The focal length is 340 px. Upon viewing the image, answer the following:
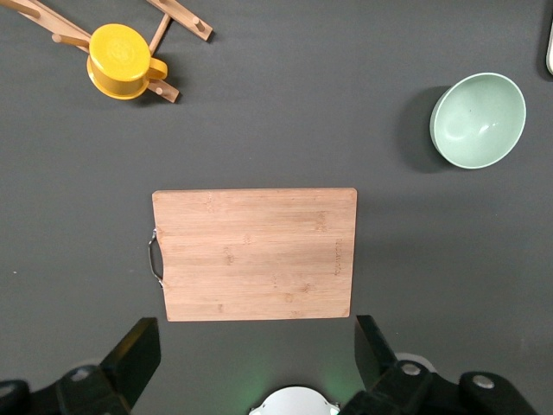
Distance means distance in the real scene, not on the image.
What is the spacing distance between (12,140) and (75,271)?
23.1 cm

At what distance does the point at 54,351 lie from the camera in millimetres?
621

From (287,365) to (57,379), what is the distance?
0.44 meters

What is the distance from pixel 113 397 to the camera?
0.09m

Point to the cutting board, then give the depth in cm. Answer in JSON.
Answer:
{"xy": [255, 252], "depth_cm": 56.9}

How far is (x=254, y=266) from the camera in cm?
57.7

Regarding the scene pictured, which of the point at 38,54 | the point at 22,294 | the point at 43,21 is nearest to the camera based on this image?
the point at 43,21

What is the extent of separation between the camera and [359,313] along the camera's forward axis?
621mm

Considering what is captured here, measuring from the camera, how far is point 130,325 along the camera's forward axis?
612 millimetres

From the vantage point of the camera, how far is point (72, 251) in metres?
0.57

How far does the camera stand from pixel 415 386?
96 mm

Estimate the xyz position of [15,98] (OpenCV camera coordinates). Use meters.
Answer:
(-0.394, -0.169, 0.498)

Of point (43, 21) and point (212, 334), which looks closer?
point (43, 21)

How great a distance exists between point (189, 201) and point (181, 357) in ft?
1.02

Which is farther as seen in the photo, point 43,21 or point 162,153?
point 162,153

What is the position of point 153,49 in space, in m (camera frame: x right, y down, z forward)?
(-0.181, -0.233, 0.479)

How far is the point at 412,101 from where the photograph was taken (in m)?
0.52

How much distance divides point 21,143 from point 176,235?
27.6cm
